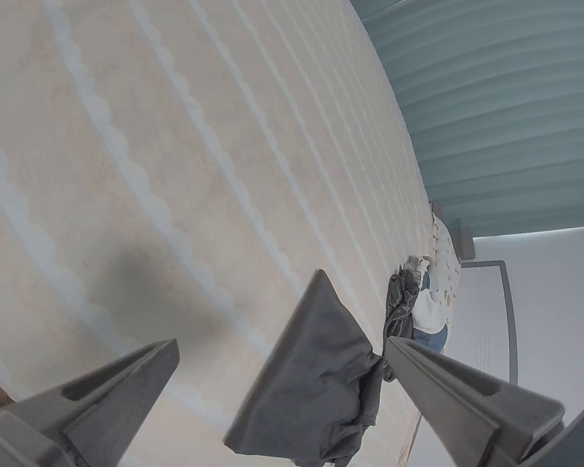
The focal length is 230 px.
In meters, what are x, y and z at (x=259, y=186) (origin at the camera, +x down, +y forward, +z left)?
(-0.047, 0.223, 0.032)

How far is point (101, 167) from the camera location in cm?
11.3

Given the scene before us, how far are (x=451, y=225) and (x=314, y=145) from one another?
5.858 feet

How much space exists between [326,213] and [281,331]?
0.169m

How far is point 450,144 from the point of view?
1249 mm

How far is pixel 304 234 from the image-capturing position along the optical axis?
27.2 centimetres

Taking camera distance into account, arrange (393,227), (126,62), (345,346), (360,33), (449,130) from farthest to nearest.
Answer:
(449,130)
(360,33)
(393,227)
(345,346)
(126,62)

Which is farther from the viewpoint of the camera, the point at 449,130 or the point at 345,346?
the point at 449,130

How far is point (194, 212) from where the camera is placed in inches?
6.52

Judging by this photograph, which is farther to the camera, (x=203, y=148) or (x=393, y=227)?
(x=393, y=227)

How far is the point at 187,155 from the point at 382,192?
1.561 feet

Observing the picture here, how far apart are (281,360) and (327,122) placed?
0.349m

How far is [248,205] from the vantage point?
20.9cm

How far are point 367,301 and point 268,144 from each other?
0.319m

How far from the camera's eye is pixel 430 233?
42.65 inches

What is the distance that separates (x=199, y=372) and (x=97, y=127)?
191 mm

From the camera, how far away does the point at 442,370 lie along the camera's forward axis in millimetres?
57

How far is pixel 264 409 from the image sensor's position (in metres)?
0.179

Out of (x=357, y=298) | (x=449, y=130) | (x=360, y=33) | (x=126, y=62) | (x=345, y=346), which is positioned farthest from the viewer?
(x=449, y=130)

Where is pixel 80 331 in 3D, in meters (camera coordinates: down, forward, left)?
(0.058, 0.094, 0.123)

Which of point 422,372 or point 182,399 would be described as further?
point 182,399

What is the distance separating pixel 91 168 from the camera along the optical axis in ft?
0.353

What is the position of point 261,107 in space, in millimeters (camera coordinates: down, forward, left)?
(-142, 235, 33)
